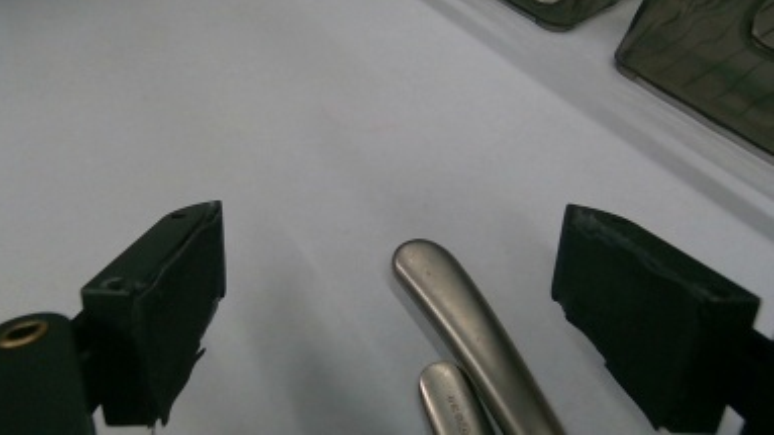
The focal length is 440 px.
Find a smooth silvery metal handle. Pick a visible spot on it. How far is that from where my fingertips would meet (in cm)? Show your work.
Where the fingertips would meet: pixel (380, 217), depth: about 11.2 cm
Smooth silvery metal handle: pixel (435, 280), depth: about 12.6 cm
Forward = object depth - fingertip depth = 12.6 - 11.2 = 1.4 cm
Right of the fingertips: about 1.7 cm
Down from the fingertips: about 1.9 cm
Distance = sqrt(forward^2 + right^2 + down^2) = sqrt(1.4^2 + 1.7^2 + 1.9^2) = 2.9 cm
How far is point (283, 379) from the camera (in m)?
0.115
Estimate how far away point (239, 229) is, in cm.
14.3
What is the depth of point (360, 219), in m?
0.143
